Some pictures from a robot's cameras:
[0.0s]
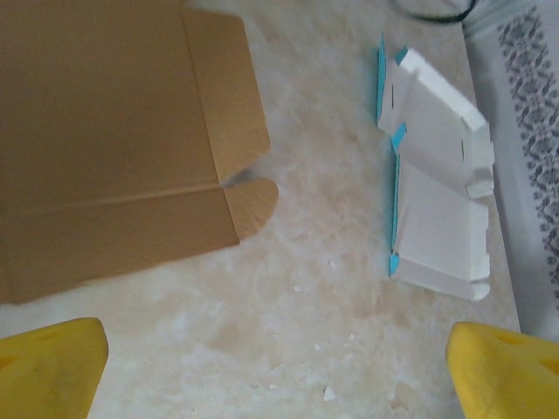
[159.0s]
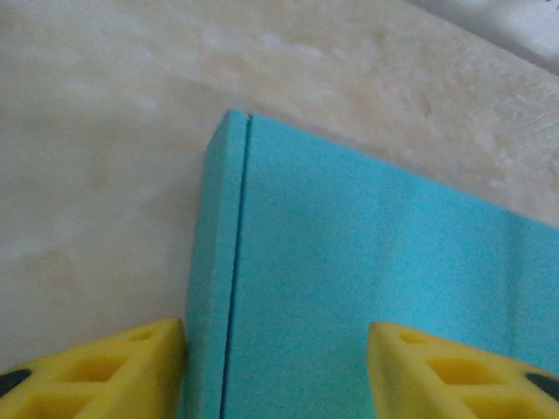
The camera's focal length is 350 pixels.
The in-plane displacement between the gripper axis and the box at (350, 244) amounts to 23 millimetres right and 16 millimetres up.
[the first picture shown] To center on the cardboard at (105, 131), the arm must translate left.
